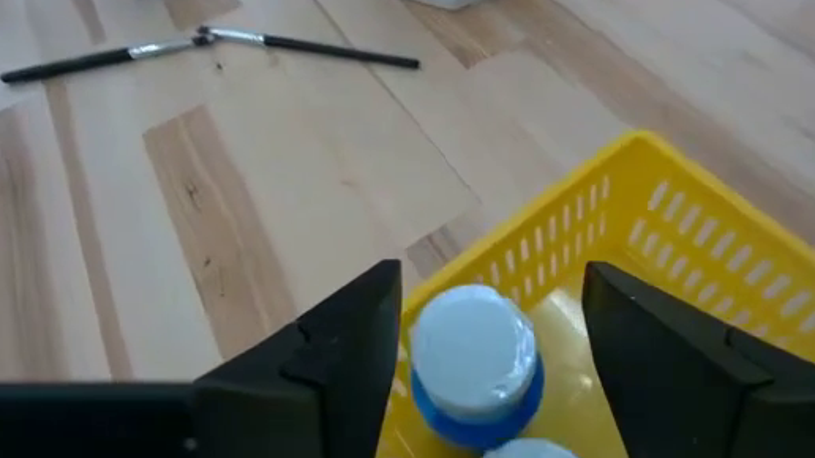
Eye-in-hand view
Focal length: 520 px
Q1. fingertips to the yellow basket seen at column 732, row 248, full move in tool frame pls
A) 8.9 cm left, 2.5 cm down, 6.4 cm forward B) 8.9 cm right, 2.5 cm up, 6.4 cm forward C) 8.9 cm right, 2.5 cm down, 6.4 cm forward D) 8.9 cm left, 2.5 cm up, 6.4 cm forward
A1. C) 8.9 cm right, 2.5 cm down, 6.4 cm forward

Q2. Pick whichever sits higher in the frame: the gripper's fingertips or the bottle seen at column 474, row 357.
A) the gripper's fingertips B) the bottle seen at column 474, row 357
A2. A) the gripper's fingertips

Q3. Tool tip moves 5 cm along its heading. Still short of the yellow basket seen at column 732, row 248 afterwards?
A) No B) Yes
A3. B) Yes

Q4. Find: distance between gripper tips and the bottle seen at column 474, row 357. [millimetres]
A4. 17 mm

